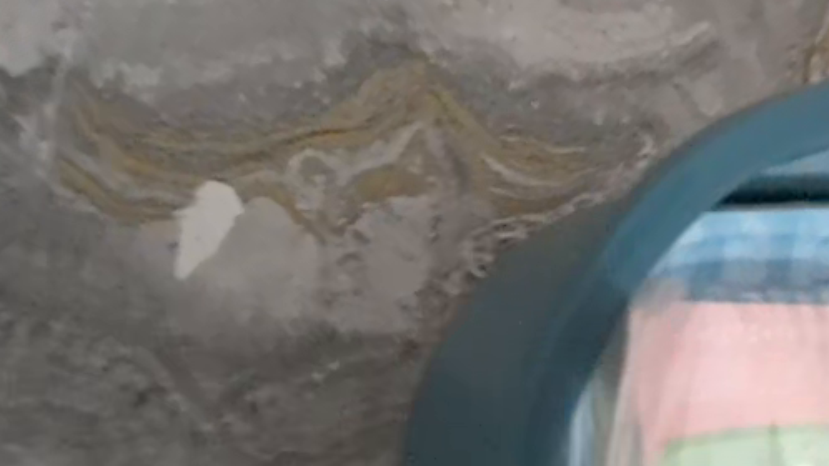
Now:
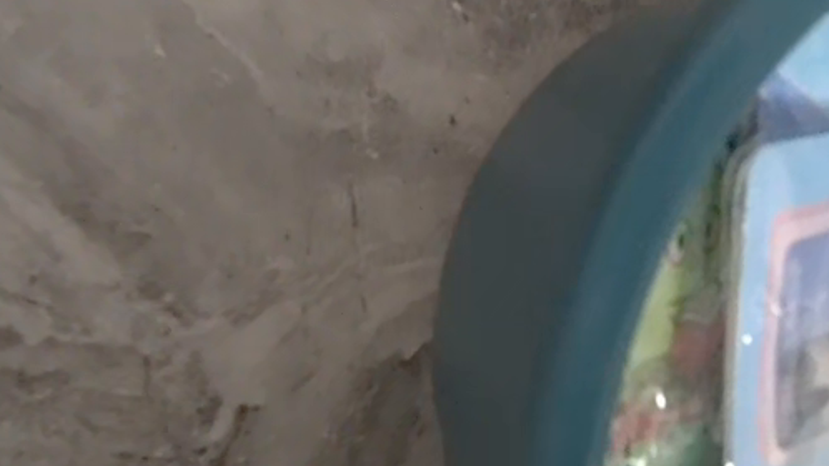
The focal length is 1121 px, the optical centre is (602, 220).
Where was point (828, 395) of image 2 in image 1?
moved
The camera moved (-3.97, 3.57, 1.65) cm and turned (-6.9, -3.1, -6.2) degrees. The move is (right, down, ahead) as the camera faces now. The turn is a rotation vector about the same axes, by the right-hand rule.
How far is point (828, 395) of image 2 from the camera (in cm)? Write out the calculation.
Match in image 1: it moved, so can't triangulate
Depth by eye ≈ 14.1 cm
